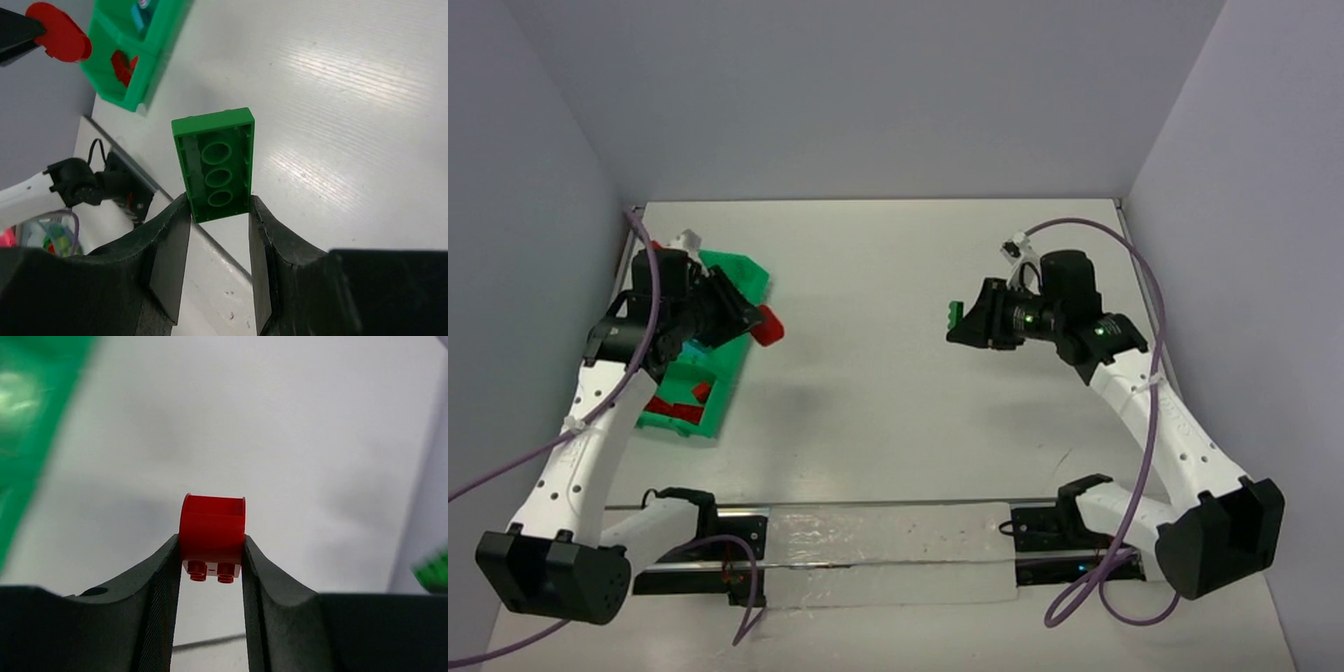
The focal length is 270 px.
Question: how far behind the spot at x=291, y=590, depth-wise, is the red lego at x=212, y=532?
Answer: 2.1 in

Question: Out of the spot at x=170, y=495 and the spot at x=334, y=387, which one is the farther away?
Answer: The spot at x=334, y=387

Question: The spot at x=245, y=347 is how far from the camera?
Answer: 15.0 in

Question: Looking at this photo, what's the depth of the spot at x=66, y=421?
Answer: 11.2 in

Question: What distance is the spot at x=296, y=357 from the camera at?
Answer: 16.9 in

Question: The spot at x=190, y=490 closer than 30 in to the lens?
Answer: Yes

Question: Estimate the true distance between the spot at x=334, y=387 and the red lego at x=212, y=532.
Answer: 18.5 in

Question: Tell me the distance between the spot at x=296, y=357 and the spot at x=245, y=347.
Answer: 3.9 in

